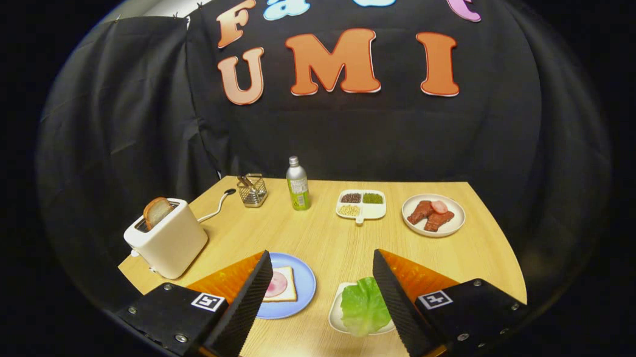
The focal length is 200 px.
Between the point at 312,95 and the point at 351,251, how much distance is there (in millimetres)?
665

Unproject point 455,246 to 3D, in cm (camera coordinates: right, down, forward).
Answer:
(34.4, 20.3, 39.0)

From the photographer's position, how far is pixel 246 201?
67.9 centimetres

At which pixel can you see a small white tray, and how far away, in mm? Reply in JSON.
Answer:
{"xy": [337, 314], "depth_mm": 288}

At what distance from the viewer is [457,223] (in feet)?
1.493

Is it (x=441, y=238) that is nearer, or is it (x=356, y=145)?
(x=441, y=238)

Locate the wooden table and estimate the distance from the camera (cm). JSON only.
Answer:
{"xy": [324, 237], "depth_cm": 51.5}

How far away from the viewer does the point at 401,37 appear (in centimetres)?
51.1

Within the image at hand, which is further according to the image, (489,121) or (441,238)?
(489,121)

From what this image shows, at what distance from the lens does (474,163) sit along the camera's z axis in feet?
2.123

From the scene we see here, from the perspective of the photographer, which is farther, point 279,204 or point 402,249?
point 279,204

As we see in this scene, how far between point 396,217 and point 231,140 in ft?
3.183

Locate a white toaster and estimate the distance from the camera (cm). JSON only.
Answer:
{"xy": [169, 237], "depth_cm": 35.9}

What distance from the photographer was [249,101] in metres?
0.868

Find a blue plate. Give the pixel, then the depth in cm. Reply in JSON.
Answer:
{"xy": [300, 286], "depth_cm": 35.6}

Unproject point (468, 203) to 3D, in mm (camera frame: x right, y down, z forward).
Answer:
(506, 103, 531)

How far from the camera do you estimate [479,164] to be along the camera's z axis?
2.097 feet

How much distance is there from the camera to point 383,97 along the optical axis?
65.8 centimetres

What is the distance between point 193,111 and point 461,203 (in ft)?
4.761

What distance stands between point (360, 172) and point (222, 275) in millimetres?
795

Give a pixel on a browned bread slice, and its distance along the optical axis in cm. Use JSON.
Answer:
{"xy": [156, 210], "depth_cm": 35.3}

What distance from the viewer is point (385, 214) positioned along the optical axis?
56.5 cm

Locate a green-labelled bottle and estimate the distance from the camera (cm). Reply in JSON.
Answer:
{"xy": [297, 184], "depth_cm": 59.1}
